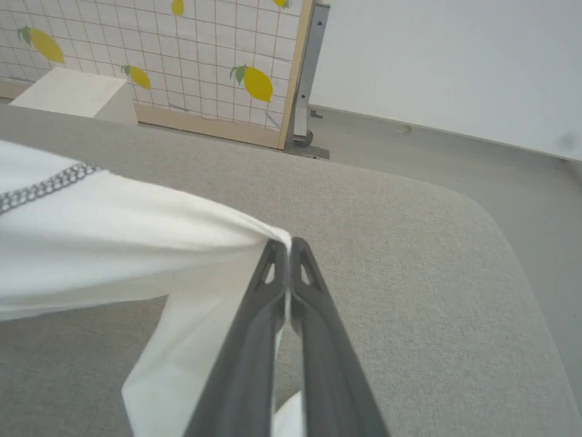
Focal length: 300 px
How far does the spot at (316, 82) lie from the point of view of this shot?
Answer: That's 97.8 centimetres.
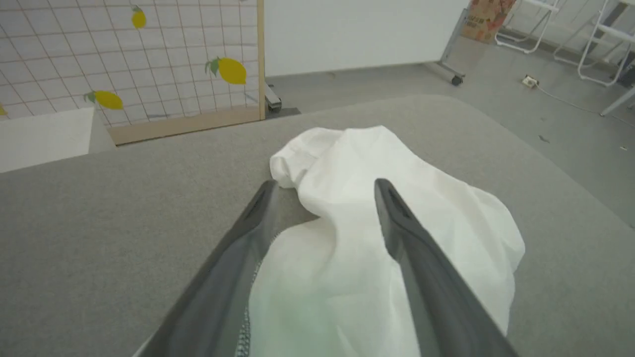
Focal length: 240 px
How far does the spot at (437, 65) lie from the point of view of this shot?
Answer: That's 156.9 centimetres.
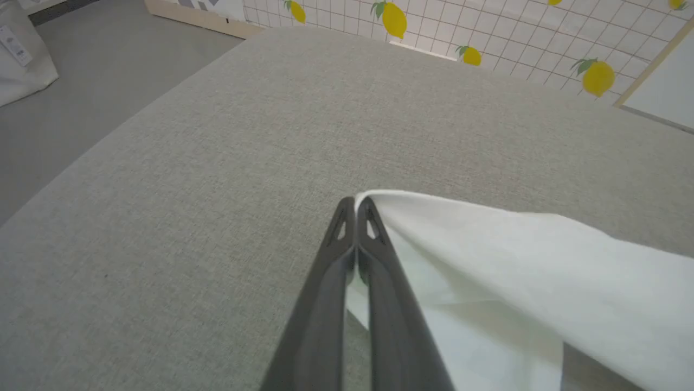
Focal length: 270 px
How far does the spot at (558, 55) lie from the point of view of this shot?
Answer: That's 69.5 centimetres.
